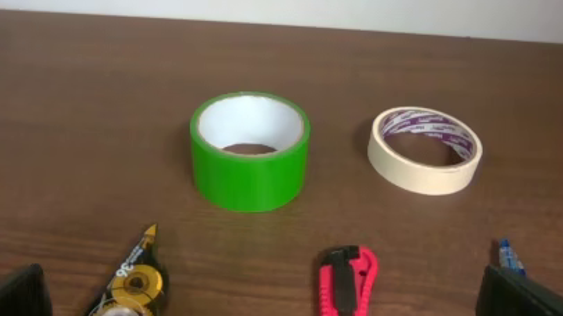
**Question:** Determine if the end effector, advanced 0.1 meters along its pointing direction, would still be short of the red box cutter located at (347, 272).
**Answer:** yes

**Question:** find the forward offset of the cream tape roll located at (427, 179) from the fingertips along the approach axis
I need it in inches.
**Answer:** about 9.0 inches

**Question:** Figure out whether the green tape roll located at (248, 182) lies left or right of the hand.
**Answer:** left

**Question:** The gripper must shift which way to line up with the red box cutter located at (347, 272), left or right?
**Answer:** right

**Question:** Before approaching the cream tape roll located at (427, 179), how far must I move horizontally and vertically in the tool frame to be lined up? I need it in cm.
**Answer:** 12.2 centimeters right / 11.3 centimeters down

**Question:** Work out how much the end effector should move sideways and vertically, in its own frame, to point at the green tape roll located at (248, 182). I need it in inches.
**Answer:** 0.6 inches left / 3.8 inches down

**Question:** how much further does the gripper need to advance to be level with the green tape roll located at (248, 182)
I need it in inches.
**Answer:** about 7.8 inches

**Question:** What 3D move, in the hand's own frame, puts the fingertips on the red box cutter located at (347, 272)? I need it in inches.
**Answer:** 1.9 inches right / 5.1 inches down / 5.7 inches forward

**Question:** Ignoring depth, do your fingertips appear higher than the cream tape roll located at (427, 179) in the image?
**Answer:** no

